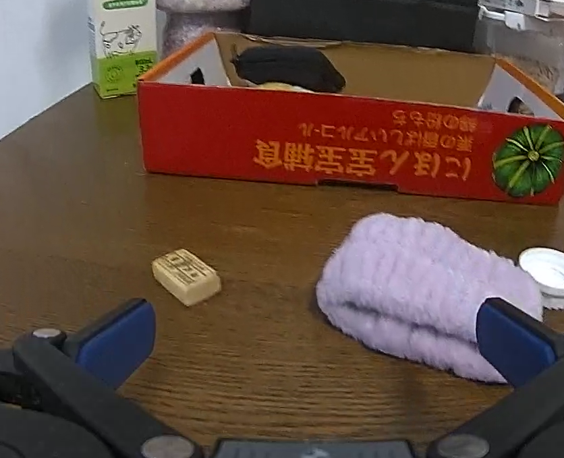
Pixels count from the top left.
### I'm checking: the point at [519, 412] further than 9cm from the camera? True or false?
false

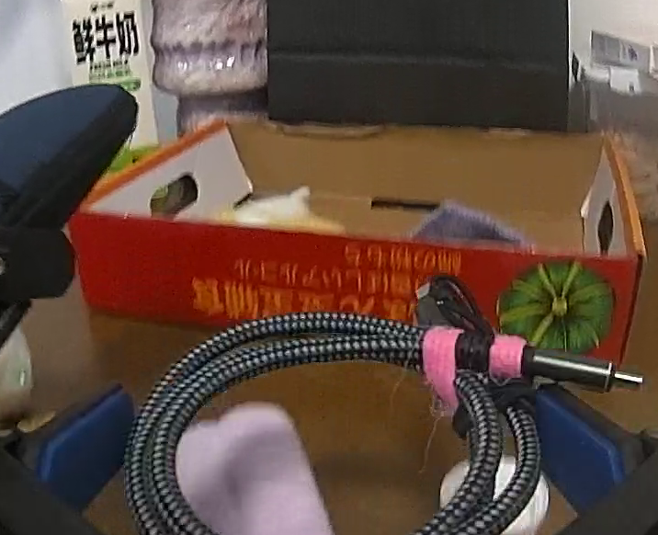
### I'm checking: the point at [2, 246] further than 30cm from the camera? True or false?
false

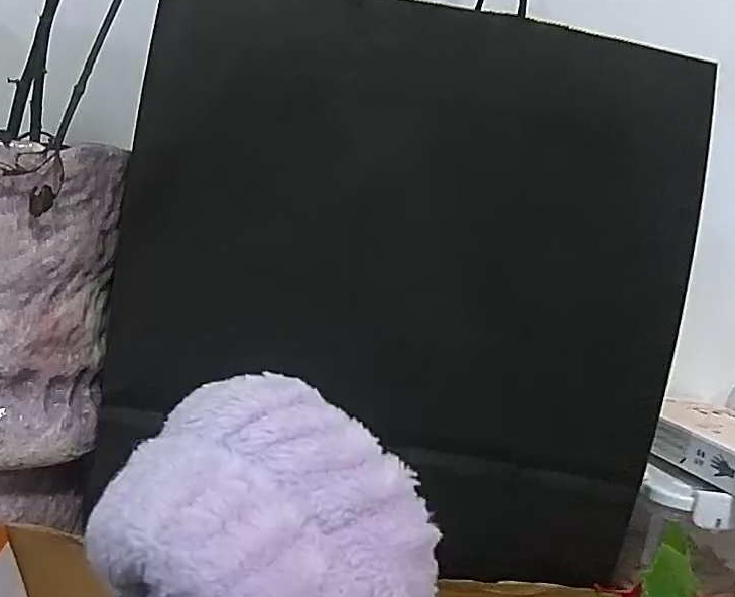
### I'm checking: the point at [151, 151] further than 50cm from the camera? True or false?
false

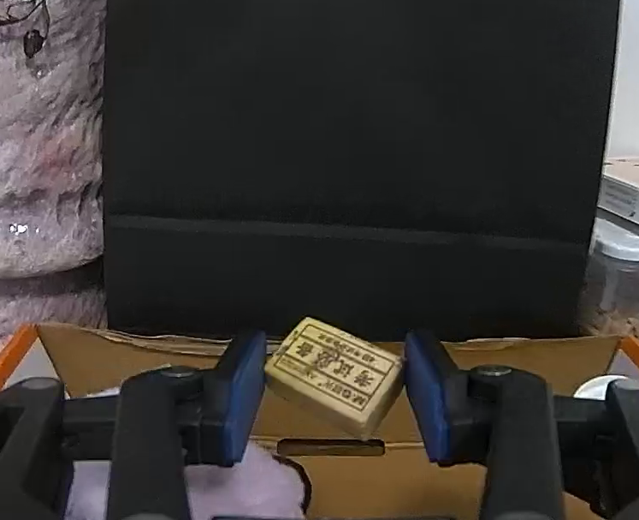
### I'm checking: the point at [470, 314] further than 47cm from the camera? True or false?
false

